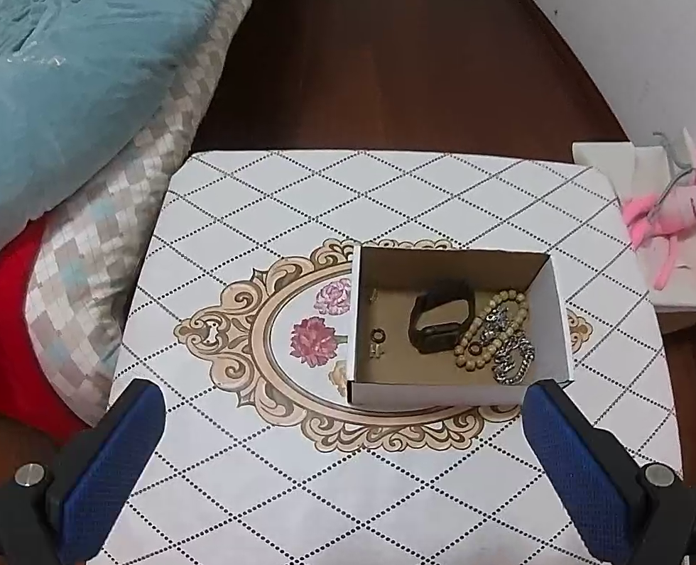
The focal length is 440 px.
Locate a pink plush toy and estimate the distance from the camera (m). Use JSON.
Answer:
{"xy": [685, 206], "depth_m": 0.701}

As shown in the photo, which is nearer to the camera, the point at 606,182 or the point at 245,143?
the point at 606,182

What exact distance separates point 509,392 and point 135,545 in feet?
1.143

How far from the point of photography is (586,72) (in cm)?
122.3

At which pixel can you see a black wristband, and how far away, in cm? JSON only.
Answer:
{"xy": [439, 316], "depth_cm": 40.9}

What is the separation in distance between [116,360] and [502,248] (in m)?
0.436

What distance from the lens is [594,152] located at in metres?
0.847

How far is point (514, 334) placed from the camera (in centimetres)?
39.9

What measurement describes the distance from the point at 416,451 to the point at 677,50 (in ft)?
3.660

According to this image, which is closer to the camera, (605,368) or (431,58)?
(605,368)

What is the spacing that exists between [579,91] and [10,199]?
1.615 meters

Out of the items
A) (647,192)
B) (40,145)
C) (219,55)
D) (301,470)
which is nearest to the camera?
(301,470)

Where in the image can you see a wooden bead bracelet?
[486, 334]

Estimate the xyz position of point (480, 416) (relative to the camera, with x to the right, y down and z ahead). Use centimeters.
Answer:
(11.8, 12.0, 36.4)

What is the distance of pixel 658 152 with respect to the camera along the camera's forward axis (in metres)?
0.813

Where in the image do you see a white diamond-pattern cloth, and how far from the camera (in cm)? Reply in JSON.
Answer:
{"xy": [337, 517], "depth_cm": 32.4}

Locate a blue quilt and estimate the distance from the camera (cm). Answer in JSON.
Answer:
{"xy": [5, 86], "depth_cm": 35.5}

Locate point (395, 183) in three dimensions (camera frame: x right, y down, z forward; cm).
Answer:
(5.5, -11.4, 49.2)

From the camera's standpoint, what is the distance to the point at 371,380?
381 millimetres

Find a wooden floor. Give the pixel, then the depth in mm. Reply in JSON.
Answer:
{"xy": [372, 56], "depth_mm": 1353}

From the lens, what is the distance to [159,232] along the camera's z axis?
1.512 ft

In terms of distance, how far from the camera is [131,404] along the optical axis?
0.093 metres

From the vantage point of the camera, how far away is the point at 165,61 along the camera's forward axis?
500 millimetres
